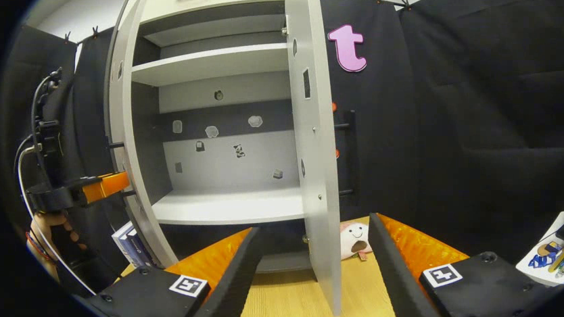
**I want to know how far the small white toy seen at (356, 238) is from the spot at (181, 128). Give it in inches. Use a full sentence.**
The distance of the small white toy seen at (356, 238) from the spot at (181, 128) is about 29.1 in.

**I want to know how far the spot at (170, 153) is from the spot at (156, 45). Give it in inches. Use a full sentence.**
The distance of the spot at (170, 153) from the spot at (156, 45) is about 17.5 in.

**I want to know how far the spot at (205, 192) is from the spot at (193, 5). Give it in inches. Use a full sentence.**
The distance of the spot at (205, 192) from the spot at (193, 5) is about 25.3 in.

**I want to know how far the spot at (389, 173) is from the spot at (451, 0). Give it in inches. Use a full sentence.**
The distance of the spot at (389, 173) from the spot at (451, 0) is about 43.5 in.

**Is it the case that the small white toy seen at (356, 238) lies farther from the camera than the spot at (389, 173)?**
no

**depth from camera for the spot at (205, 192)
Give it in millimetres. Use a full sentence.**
From the viewpoint of this photo, the spot at (205, 192) is 712 mm away.

